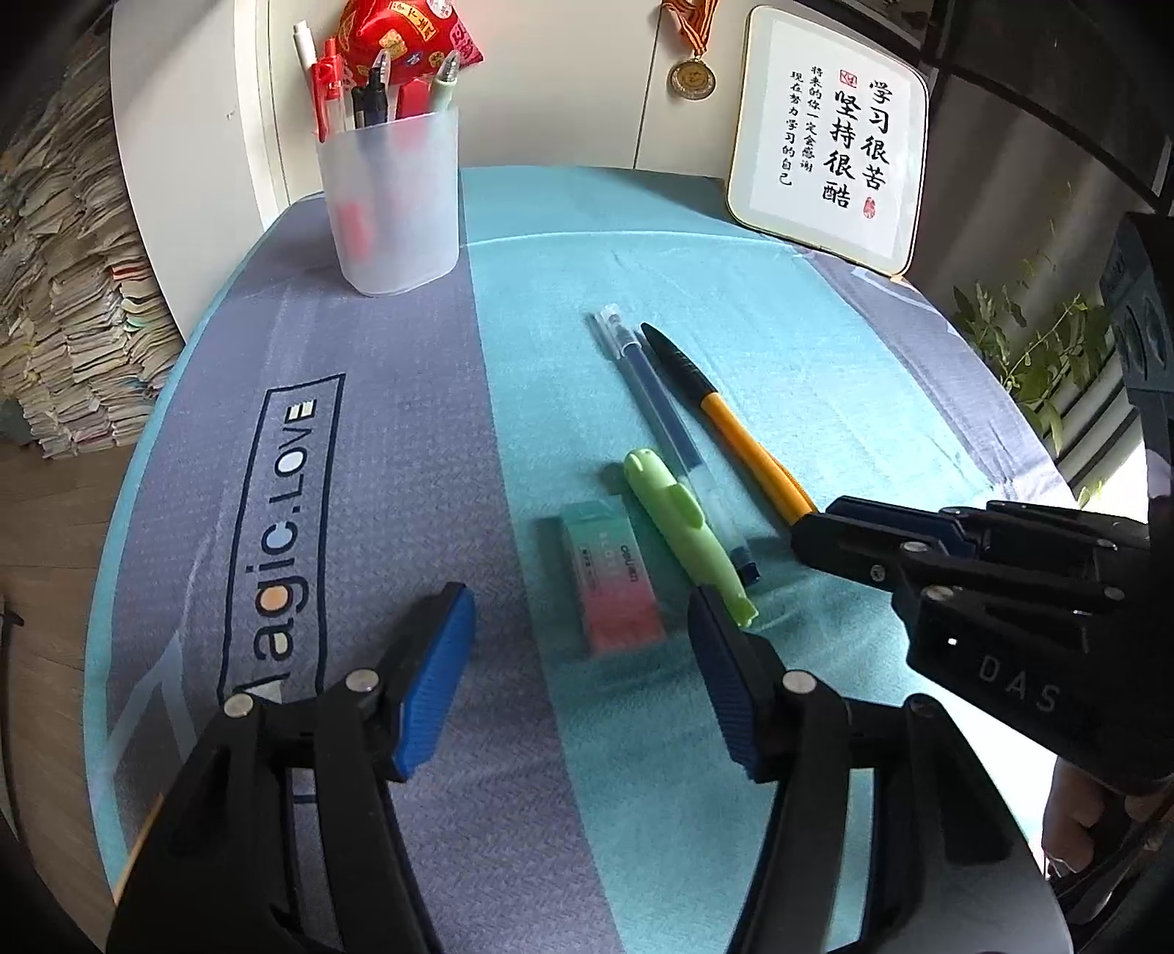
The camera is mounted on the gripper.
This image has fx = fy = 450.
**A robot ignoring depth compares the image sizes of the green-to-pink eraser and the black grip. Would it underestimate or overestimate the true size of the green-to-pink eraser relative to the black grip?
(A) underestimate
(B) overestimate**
B

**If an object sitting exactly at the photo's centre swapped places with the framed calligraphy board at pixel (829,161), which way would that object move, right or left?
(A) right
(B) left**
A

